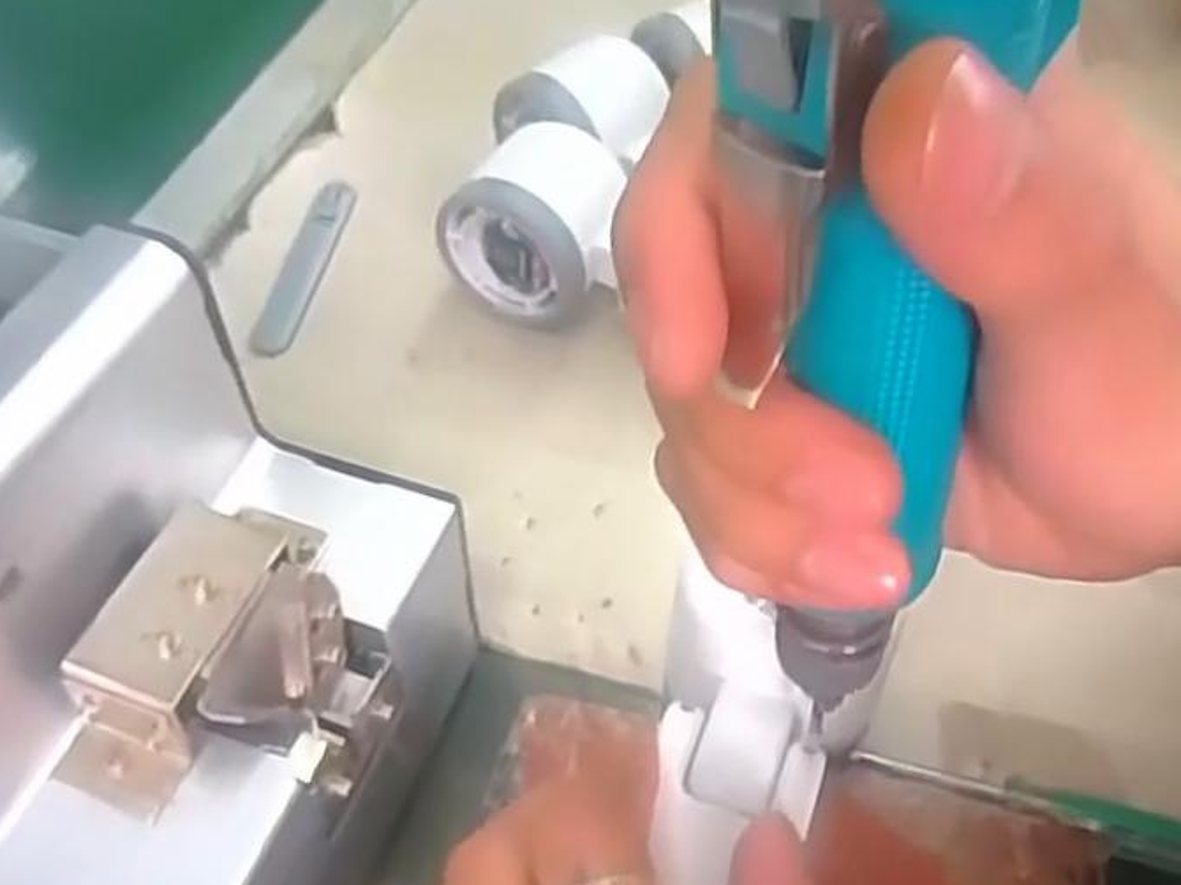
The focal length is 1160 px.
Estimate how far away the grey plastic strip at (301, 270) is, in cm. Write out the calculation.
Opposite edges: (344, 183), (262, 358)
Physical span ~ 7.5 cm
Span in the image = sqrt((344 - 262)**2 + (358 - 183)**2) = 193 px
Depth = focal length * physical span / span in the image = 1160 * 7.5 / 193 = 45.1 cm
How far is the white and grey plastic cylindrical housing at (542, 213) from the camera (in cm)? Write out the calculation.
Opposite edges: (536, 122), (536, 330)
Physical span ~ 7.7 cm
Span in the image = 330 - 122 = 208 px
Depth = focal length * physical span / span in the image = 1160 * 7.7 / 208 = 42.9 cm
